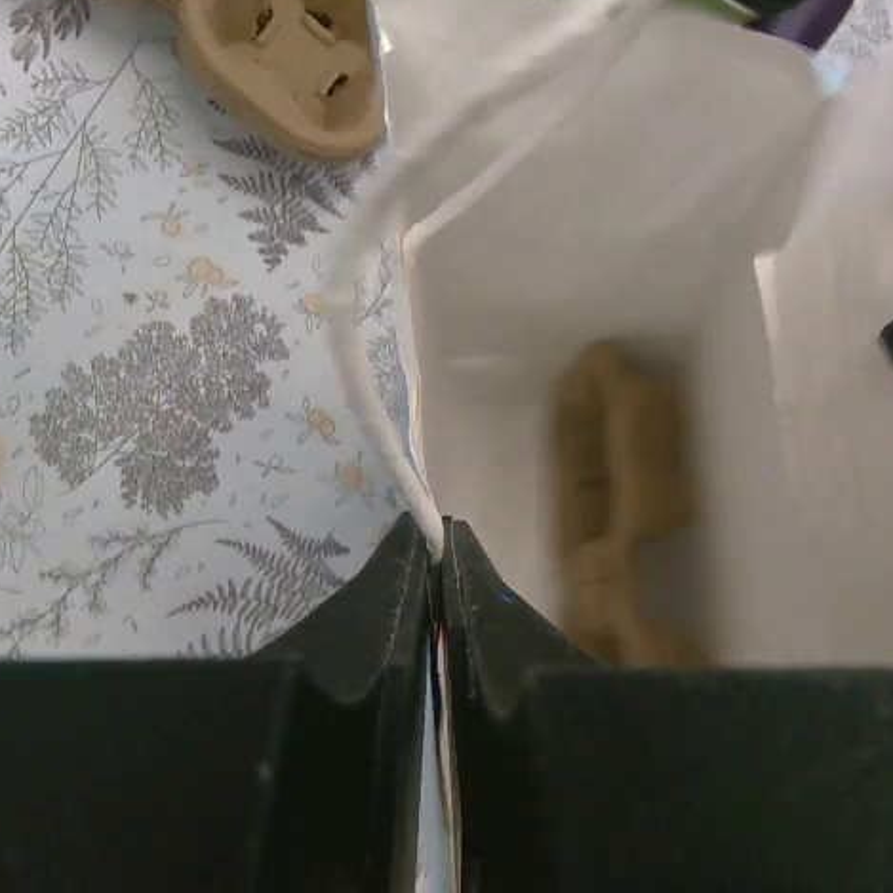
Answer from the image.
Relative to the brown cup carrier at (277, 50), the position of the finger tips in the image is lower.
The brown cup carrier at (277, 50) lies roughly 31.5cm from the fingertips.
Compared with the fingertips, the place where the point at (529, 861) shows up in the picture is lower.
